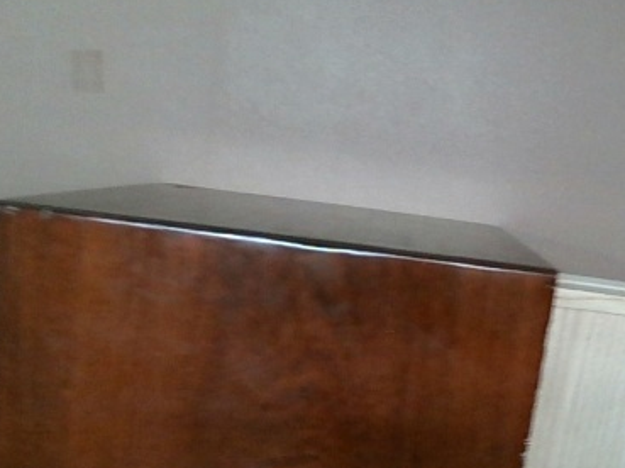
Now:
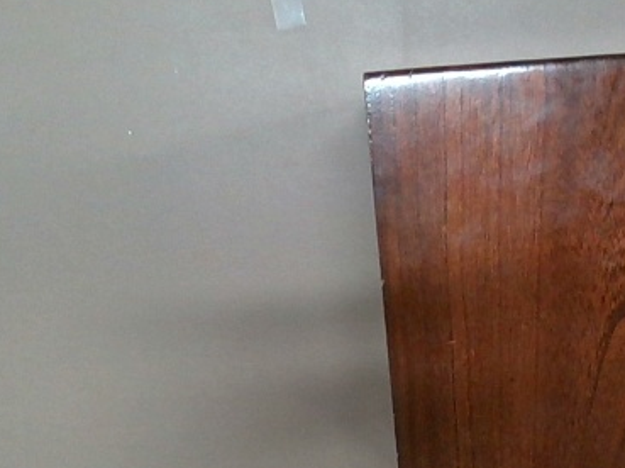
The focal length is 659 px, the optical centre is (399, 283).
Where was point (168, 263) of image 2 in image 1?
out of view
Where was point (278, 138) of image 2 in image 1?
hidden
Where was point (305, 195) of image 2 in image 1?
hidden
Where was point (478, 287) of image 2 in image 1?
[99, 466]
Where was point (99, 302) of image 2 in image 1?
out of view
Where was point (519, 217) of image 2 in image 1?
[154, 398]
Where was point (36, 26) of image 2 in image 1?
out of view
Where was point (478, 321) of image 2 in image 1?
out of view
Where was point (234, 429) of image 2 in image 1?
out of view
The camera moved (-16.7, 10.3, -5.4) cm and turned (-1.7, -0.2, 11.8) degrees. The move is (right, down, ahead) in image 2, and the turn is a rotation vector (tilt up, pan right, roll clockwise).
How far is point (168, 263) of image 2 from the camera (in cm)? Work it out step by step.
Same point in image 1: out of view, so can't triangulate
Depth ≈ 57.3 cm
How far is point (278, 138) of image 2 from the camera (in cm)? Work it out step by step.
Same point in image 1: hidden, so can't triangulate
Depth ≈ 55.5 cm
